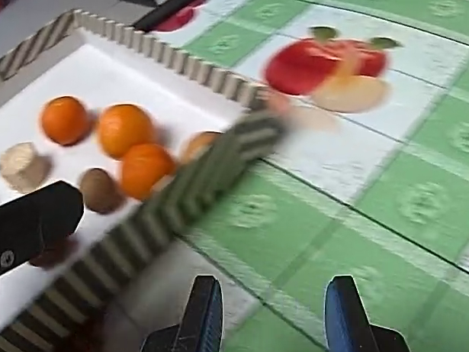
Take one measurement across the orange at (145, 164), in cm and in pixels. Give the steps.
Physical size: about 3.1 cm
Edge pixels: (122, 190), (163, 147)
Size in the image = sqrt((163 - 122)^2 + (190 - 147)^2) = 59 px
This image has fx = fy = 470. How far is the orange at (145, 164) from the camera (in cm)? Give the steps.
Distance = focal length * physical size / size in the image = 470 * 3.1 / 59 = 24.7 cm
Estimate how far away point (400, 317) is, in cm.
17.8
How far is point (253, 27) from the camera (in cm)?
35.0
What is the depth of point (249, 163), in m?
0.249
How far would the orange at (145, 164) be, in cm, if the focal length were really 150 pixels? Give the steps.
Distance = focal length * physical size / size in the image = 150 * 3.1 / 59 = 7.9 cm
